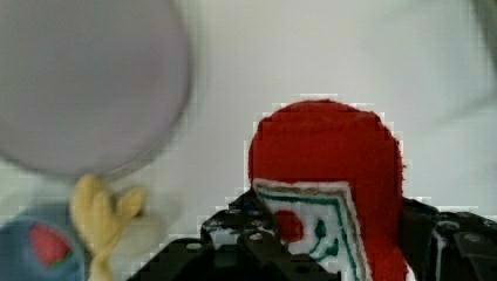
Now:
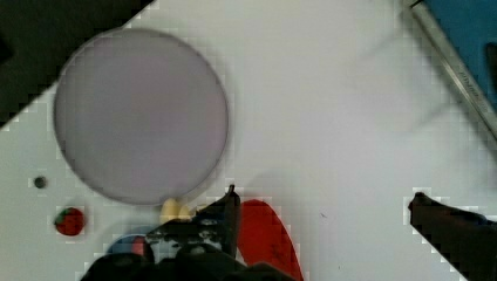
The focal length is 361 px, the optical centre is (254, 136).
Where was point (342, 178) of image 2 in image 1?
hidden
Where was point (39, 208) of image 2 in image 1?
out of view
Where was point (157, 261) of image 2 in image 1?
on the gripper
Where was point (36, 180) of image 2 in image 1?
out of view
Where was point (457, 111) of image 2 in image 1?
out of view
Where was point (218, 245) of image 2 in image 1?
on the gripper
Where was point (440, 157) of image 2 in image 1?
out of view
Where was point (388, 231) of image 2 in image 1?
out of view
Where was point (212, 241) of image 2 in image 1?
on the gripper
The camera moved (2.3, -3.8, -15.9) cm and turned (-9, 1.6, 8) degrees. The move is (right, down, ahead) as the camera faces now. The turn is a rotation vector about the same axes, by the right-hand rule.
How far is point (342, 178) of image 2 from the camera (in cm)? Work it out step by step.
Same point in image 1: hidden, so can't triangulate
Depth ≈ 50.1 cm
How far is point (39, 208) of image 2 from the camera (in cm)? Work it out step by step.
Same point in image 1: out of view, so can't triangulate
Depth ≈ 48.9 cm
